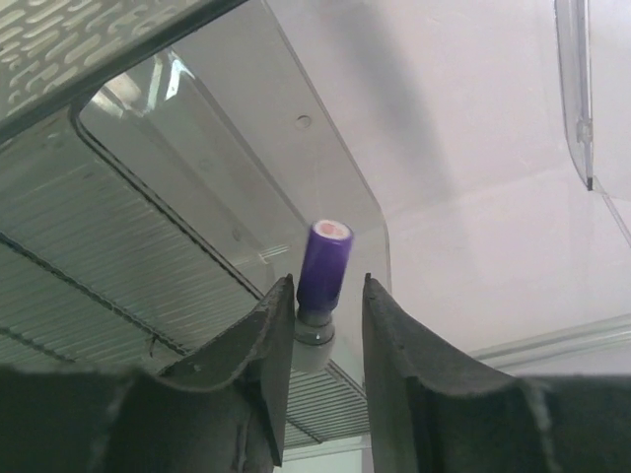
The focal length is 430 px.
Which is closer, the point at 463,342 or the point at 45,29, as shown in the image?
the point at 45,29

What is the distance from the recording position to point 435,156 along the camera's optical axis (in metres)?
0.46

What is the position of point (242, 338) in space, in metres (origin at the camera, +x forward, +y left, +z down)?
(0.091, 0.016, 0.022)

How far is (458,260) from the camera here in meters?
0.54

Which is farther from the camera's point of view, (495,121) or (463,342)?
(463,342)

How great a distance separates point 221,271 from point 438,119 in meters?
0.36

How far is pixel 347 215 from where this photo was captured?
0.35 metres

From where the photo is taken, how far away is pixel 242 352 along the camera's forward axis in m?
0.08

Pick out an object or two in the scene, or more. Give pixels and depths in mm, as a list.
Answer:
- purple-capped pen [324,258]: 134 mm

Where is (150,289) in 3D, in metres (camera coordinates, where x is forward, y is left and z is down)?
(0.147, 0.056, 0.018)

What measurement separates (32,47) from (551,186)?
1.579ft

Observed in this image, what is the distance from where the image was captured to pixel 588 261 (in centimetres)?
52.4

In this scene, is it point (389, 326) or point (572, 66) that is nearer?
point (389, 326)

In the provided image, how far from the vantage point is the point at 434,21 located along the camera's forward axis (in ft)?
1.24

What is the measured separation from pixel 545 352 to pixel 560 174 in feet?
0.95

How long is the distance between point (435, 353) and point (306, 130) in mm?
241

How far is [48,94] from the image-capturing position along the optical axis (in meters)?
0.09

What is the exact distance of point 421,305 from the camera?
23.52 inches
